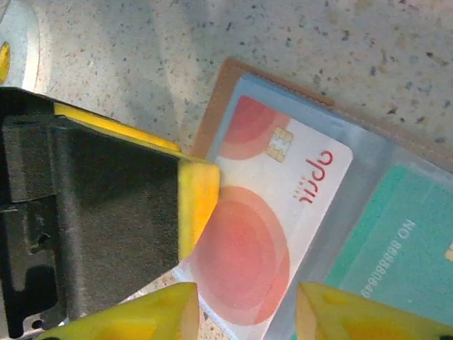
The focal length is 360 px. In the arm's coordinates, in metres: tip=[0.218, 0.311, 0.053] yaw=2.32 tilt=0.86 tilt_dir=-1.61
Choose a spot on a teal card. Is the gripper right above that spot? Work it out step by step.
Teal card: at (432, 264)
Going straight down, the gripper lands at: (311, 279)
Offset right in the image ≈ 0.037 m
Offset up in the image ≈ 0.008 m
Image right, in the arm's axes = (cos(yaw), sin(yaw)) = (cos(2.32), sin(2.32)) = (-0.681, 0.732)
Image up, in the arm's axes = (-sin(yaw), cos(yaw)) = (-0.732, -0.681)
Move = offset right × image right + offset up × image up = 0.037 × (-0.681, 0.732) + 0.008 × (-0.732, -0.681) = (-0.031, 0.022) m
Goal = tip + move = (0.218, 0.311) + (-0.031, 0.022) = (0.187, 0.333) m
Length of the move = √((-0.031)² + 0.022²) = 0.038 m
Lined up (within 0.02 m)? 0.038 ≥ 0.02, so no
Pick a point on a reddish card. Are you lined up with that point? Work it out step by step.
Reddish card: at (259, 219)
Going straight down, the gripper lands at: (311, 279)
Offset right in the image ≈ -0.021 m
Offset up in the image ≈ 0.019 m
Image right, in the arm's axes = (cos(yaw), sin(yaw)) = (cos(2.32), sin(2.32)) = (-0.681, 0.732)
Image up, in the arm's axes = (-sin(yaw), cos(yaw)) = (-0.732, -0.681)
Move = offset right × image right + offset up × image up = -0.021 × (-0.681, 0.732) + 0.019 × (-0.732, -0.681) = (0.000, -0.028) m
Goal = tip + move = (0.218, 0.311) + (0.000, -0.028) = (0.218, 0.283) m
Length of the move = √(0.000² + (-0.028)²) = 0.028 m
Lined up (within 0.02 m)? 0.028 ≥ 0.02, so no
